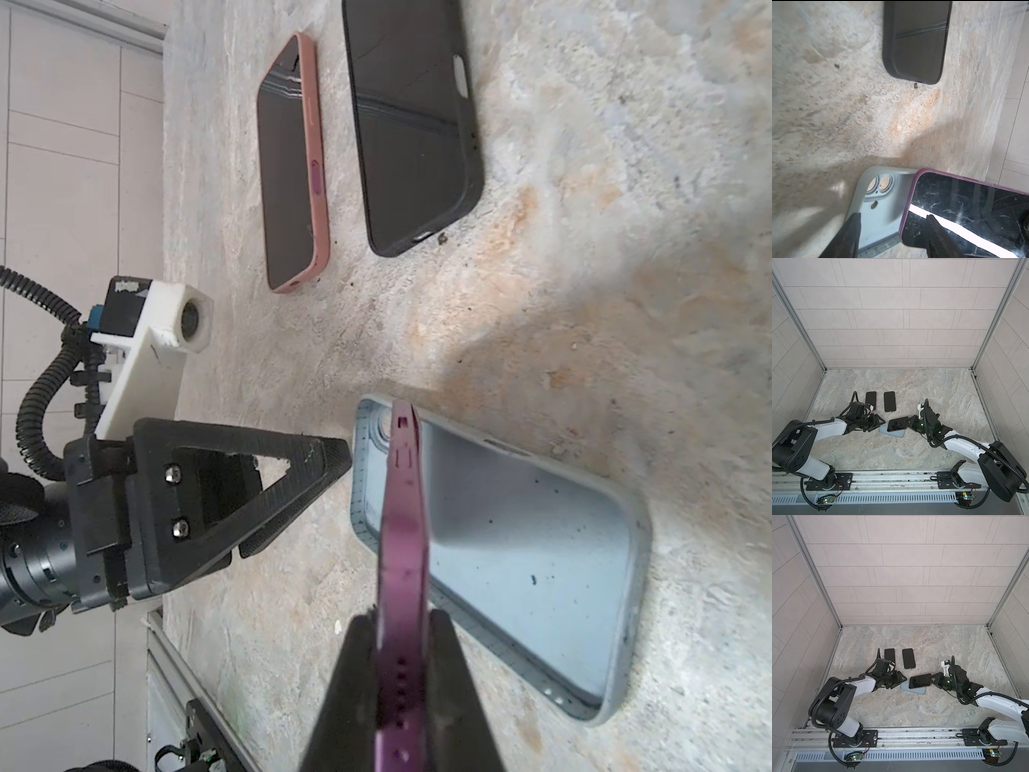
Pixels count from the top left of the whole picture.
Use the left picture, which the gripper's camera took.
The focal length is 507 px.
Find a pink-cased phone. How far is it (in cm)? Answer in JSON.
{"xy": [293, 179], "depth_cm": 32.9}
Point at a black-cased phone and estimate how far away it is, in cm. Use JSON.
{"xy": [412, 84], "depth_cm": 23.6}
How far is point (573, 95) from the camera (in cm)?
17.7
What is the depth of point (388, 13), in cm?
25.0
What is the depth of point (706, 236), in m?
0.14
